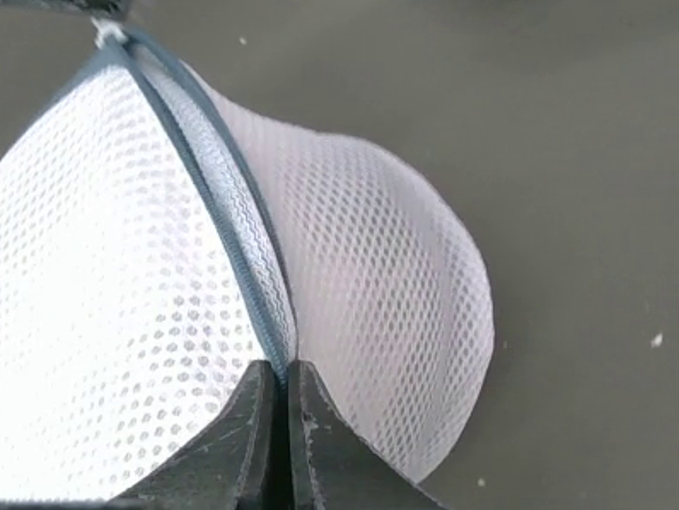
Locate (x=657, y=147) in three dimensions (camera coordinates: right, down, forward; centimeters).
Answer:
(16.1, -5.4, 35.0)

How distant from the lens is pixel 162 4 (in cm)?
41.4

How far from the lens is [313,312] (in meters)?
0.183

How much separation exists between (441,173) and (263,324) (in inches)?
8.87

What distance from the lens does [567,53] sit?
37.1 centimetres

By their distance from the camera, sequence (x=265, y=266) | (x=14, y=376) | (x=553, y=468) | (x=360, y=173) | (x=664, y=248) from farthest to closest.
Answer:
(x=664, y=248) > (x=553, y=468) > (x=360, y=173) > (x=14, y=376) > (x=265, y=266)

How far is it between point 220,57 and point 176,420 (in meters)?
0.286

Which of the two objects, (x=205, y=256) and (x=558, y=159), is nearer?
(x=205, y=256)

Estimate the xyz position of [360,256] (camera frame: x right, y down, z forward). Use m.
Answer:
(0.006, 0.001, 0.202)

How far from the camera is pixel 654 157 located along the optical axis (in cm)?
34.9

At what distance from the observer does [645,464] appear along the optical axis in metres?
0.306

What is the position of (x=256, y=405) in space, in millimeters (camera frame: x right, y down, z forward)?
(-14, 25, 112)

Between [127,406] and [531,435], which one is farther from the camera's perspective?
[531,435]

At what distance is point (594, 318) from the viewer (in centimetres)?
32.8

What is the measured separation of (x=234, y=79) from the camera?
392mm

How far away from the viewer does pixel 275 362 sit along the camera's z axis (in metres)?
0.149

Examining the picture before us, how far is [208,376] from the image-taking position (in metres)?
0.161

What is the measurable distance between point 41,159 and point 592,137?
0.274 metres

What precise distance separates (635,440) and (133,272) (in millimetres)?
248

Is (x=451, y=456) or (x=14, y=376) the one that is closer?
(x=14, y=376)

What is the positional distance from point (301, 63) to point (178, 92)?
0.732 ft

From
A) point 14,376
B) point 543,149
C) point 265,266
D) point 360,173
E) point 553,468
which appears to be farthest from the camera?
point 543,149

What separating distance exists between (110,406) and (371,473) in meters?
0.106
